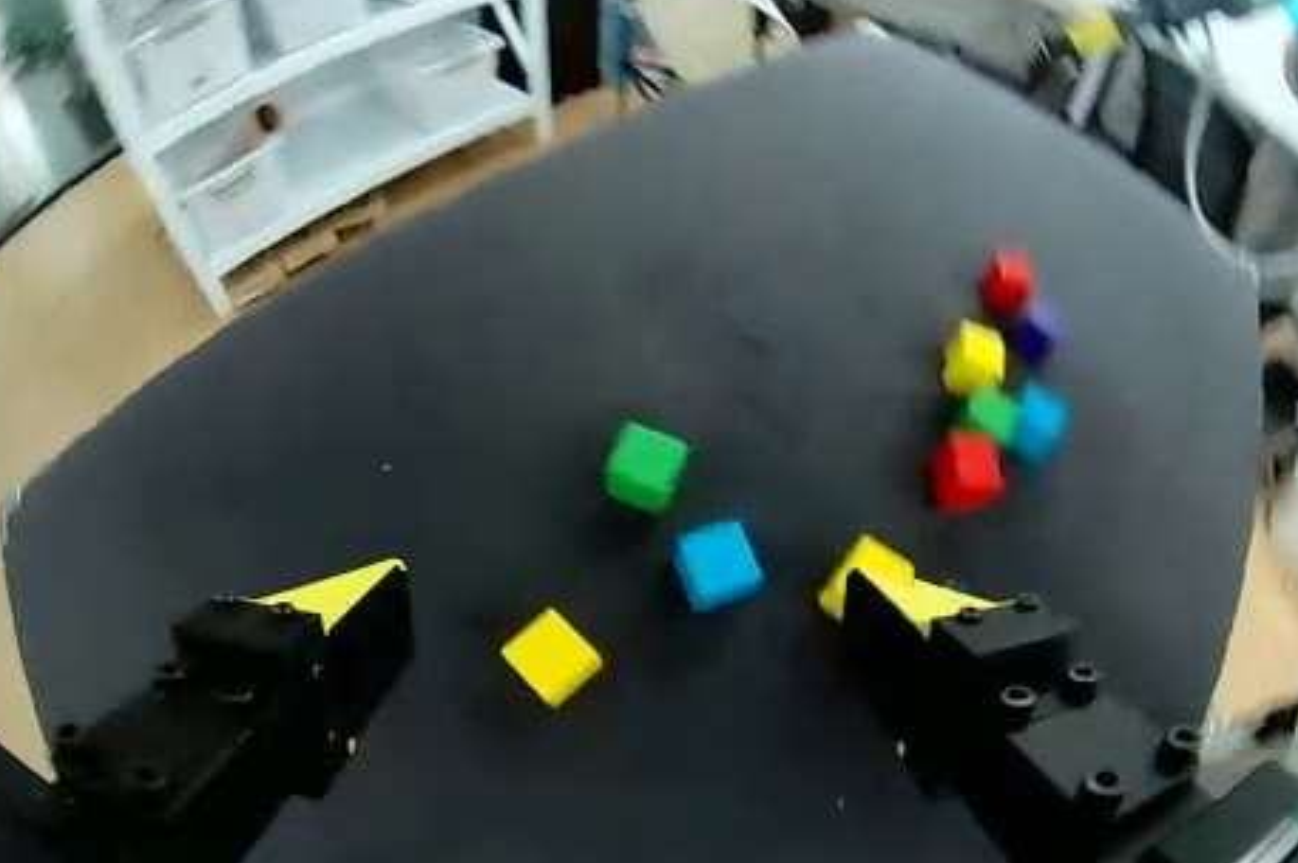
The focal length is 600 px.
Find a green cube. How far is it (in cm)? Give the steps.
Location: (643, 466)
Edges: (630, 506), (657, 431)
Size in the image = sqrt((657 - 630)**2 + (506 - 431)**2) = 80 px
Actual size ~ 3.9 cm
Depth = focal length * actual size / size in the image = 600 * 3.9 / 80 = 29.2 cm
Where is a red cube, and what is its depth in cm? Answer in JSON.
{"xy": [967, 466], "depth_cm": 27.6}
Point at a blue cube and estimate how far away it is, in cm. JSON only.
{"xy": [714, 560], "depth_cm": 25.2}
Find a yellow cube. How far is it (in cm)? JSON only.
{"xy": [555, 660], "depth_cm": 22.4}
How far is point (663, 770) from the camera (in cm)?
21.6
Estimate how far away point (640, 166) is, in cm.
49.0
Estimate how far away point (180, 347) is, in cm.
133.5
